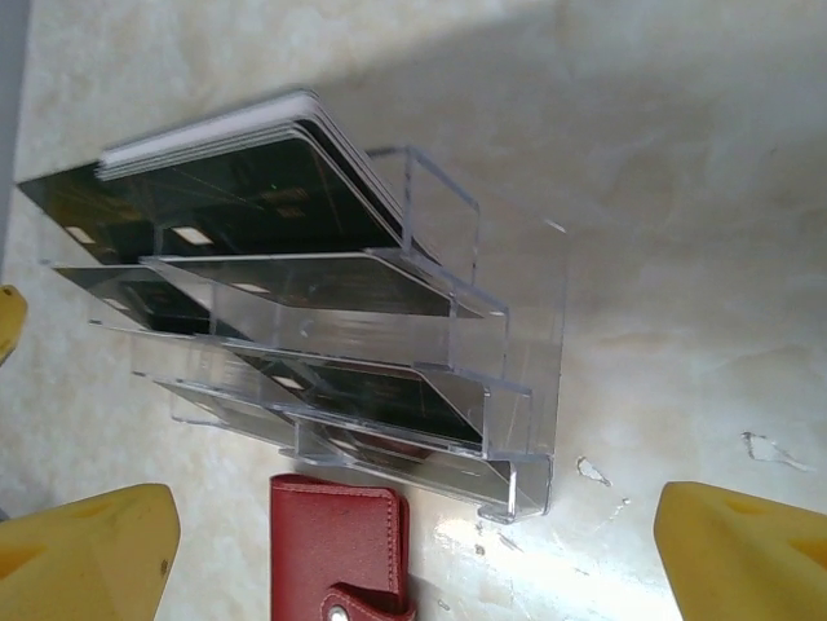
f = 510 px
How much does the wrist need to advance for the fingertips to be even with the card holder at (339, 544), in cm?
8.7 centimeters

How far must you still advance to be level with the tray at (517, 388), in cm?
8.7 centimeters

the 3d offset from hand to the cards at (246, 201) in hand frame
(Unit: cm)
4.2 centimeters to the left, 4.4 centimeters up, 5.6 centimeters forward

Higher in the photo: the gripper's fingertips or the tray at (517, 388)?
the tray at (517, 388)

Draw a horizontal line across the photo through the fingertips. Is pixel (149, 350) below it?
no

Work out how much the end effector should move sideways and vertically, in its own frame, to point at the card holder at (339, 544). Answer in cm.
3.3 centimeters to the left, 11.2 centimeters down

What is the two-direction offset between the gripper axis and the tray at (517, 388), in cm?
3.8 centimeters to the right, 3.2 centimeters down

